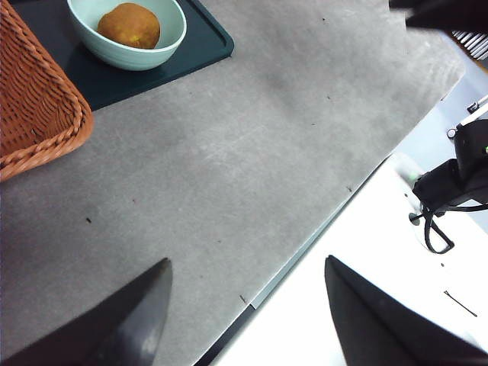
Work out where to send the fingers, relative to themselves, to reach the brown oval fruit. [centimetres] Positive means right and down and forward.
-12.6, -9.8, +29.9
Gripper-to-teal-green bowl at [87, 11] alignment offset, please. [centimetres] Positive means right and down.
-17.9, -11.4
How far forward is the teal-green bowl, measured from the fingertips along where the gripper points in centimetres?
31.8
